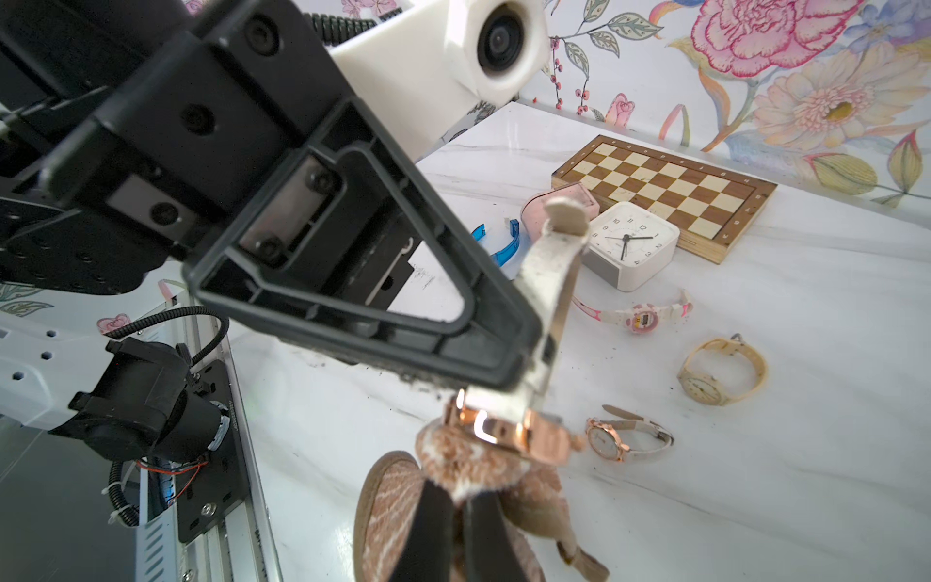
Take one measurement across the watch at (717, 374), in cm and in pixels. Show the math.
True span ≈ 7.9 cm
Opposite edges: (687, 393), (756, 351)
Span in pixels = sqrt((756 - 687)^2 + (393 - 351)^2) = 81 px
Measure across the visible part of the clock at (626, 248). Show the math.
True span ≈ 9.9 cm
Opposite edges: (609, 282), (647, 210)
Span in pixels = sqrt((647 - 609)^2 + (282 - 210)^2) = 81 px
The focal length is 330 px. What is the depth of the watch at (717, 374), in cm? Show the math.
Distance from the camera = focal length * true span / span in pixels = 330 * 7.9 / 81 = 32.2 cm
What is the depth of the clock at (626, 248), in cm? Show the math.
Distance from the camera = focal length * true span / span in pixels = 330 * 9.9 / 81 = 40.3 cm
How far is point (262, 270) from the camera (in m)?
0.077
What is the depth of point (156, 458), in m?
0.389
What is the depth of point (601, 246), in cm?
39.2
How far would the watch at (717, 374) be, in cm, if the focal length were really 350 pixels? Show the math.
Distance from the camera = focal length * true span / span in pixels = 350 * 7.9 / 81 = 34.1 cm
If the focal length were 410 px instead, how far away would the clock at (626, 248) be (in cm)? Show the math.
Distance from the camera = focal length * true span / span in pixels = 410 * 9.9 / 81 = 50.1 cm
